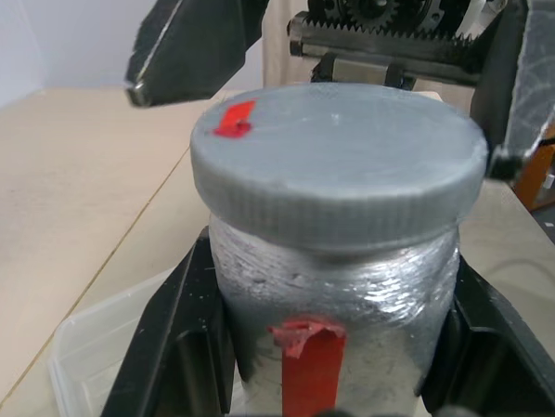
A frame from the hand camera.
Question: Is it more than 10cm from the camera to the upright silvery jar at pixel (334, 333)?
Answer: no

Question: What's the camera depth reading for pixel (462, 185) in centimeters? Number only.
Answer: 5.2

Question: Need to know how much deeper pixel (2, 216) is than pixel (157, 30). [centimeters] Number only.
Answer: 30.5

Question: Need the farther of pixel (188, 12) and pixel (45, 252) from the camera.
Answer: pixel (45, 252)

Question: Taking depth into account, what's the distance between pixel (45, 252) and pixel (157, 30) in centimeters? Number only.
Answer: 32.5

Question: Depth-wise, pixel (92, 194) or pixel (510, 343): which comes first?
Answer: pixel (510, 343)

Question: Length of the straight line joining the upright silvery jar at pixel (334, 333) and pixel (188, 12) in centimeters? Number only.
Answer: 6.6

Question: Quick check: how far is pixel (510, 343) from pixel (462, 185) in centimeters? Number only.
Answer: 2.8

